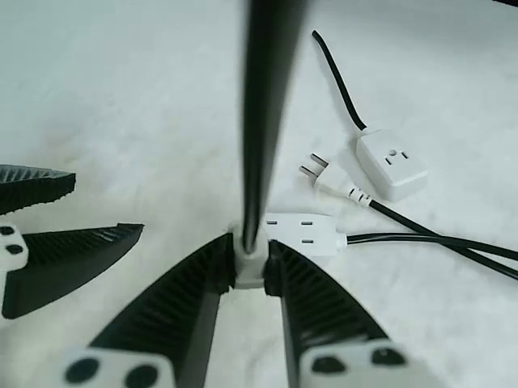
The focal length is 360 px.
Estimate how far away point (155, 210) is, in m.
0.25
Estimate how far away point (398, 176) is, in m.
0.23
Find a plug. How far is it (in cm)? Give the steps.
Position in the image: (398, 174)
Edges: (371, 132), (411, 193)
Apparent size = √((411 - 371)² + (193 - 132)²) = 73 px
Actual size ≈ 4.9 cm
Distance = focal length × actual size / apparent size = 360 × 4.9 / 73 = 24.2 cm
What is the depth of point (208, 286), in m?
0.10
